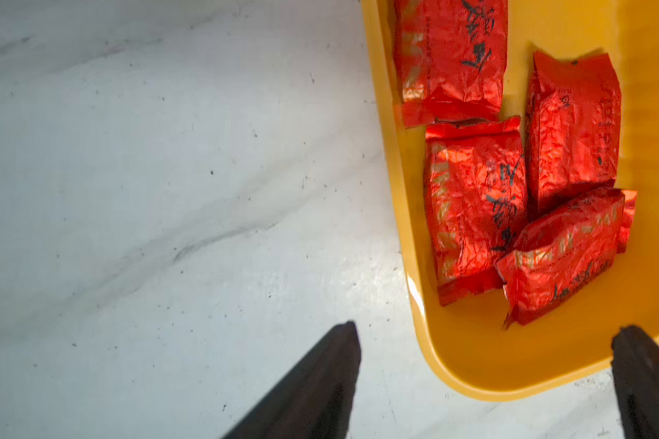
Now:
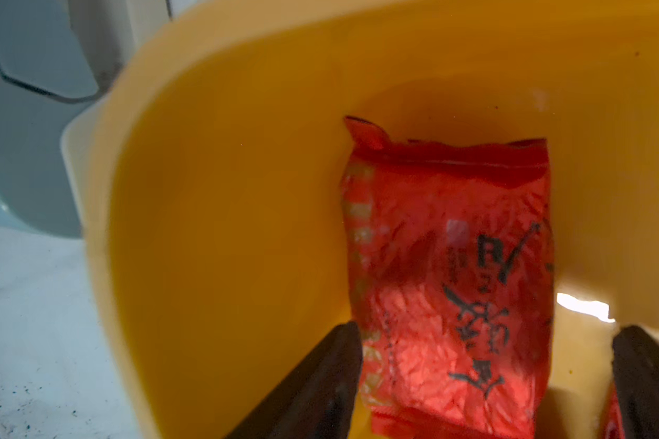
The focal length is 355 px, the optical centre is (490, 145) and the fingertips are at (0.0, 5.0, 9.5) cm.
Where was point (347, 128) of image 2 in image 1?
out of view
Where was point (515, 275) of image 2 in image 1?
out of view
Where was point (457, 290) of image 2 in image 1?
[468, 1]
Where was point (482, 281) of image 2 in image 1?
out of view
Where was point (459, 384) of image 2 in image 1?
[466, 64]
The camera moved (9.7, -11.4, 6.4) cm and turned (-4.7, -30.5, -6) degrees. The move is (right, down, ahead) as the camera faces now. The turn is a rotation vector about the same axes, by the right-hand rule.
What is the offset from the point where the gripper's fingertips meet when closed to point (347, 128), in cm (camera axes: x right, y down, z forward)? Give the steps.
In image 1: out of view, so can't triangulate
Depth ≈ 9.4 cm
Right of the camera = (x - centre x) · depth / focal length = (347 - 490) · 9.4 / 355 = -3.8 cm
Down from the camera = (y - centre y) · depth / focal length = (128 - 145) · 9.4 / 355 = -0.5 cm
Offset = (right, down, depth) - fingertips = (-3.8, -0.5, 9.4) - (0.0, 5.0, 9.5) = (-3.8, -5.5, -0.1) cm
If I closed now, would that point be between the fingertips? no
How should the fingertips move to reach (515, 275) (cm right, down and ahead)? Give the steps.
In image 1: out of view, so can't triangulate
Depth ≈ 8.6 cm
Right of the camera ≈ 0.6 cm
Down from the camera ≈ 2.9 cm
Offset = (right, down, depth) - fingertips = (0.6, 2.9, 8.6) - (0.0, 5.0, 9.5) = (0.6, -2.1, -0.9) cm
If I closed now, would that point be between the fingertips? no
